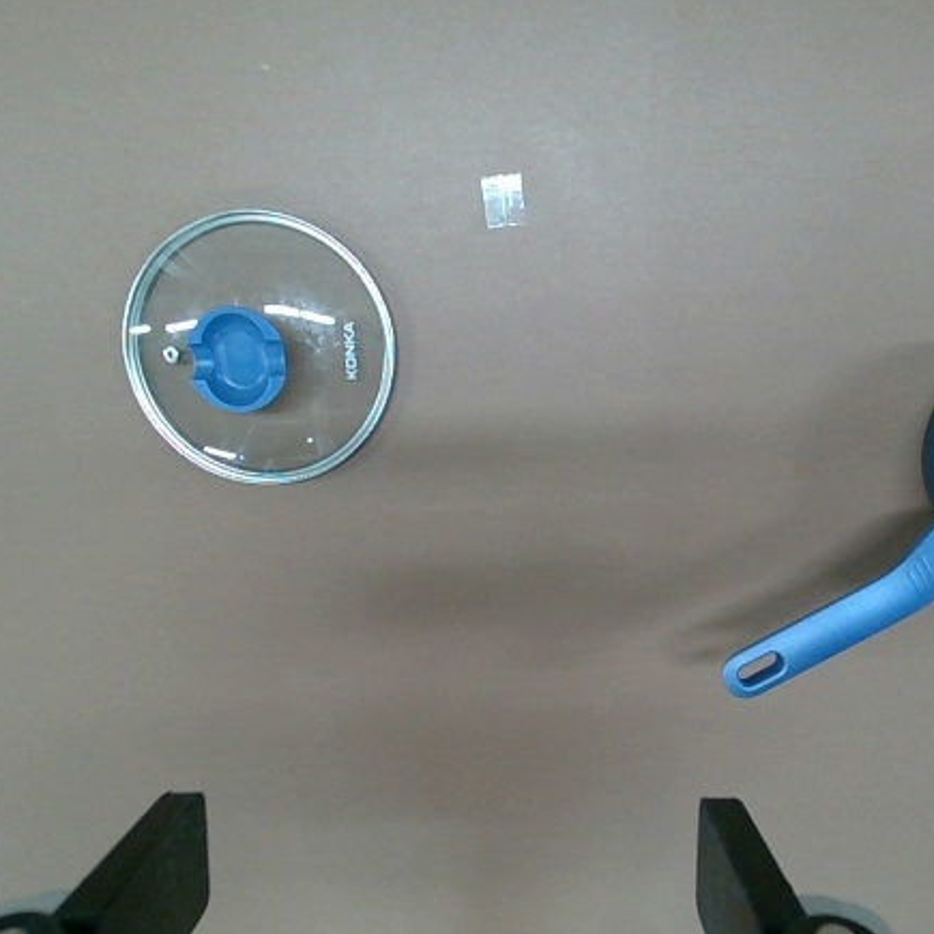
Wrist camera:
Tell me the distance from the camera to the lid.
It's 48.3 centimetres away.
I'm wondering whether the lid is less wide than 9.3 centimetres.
No.
